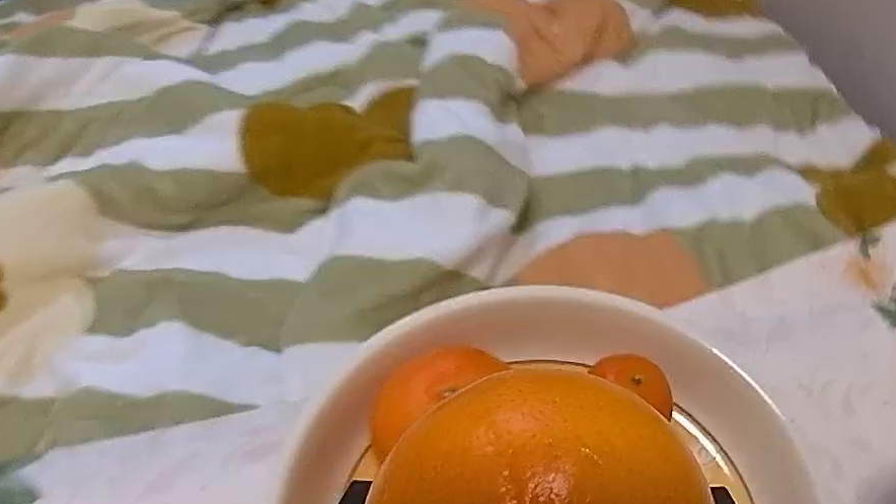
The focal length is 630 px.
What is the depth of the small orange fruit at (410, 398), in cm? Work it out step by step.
Actual size ~ 4.5 cm
Edges: (370, 429), (478, 348)
Size in the image = sqrt((478 - 370)**2 + (429 - 348)**2) = 135 px
Distance from the camera = focal length * actual size / size in the image = 630 * 4.5 / 135 = 21.0 cm
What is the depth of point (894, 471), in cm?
26.1
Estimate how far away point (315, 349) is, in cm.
41.7
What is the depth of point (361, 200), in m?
0.487
